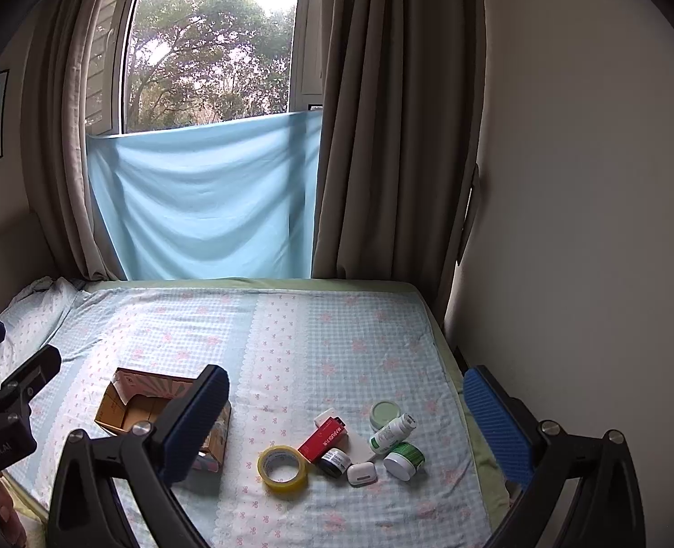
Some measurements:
estimated depth of the bed located at (299, 343) = 28.8 inches.
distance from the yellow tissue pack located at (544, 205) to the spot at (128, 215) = Not in view.
additional distance the spot at (149, 255) beyond the spot at (458, 462) = 25.5 inches.
the blue cloth located at (200, 199) distance from viewpoint = 39.2 inches.
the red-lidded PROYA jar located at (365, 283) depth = No red-lidded PROYA jar in this image.
range to the white earbud case = 16.1 inches.
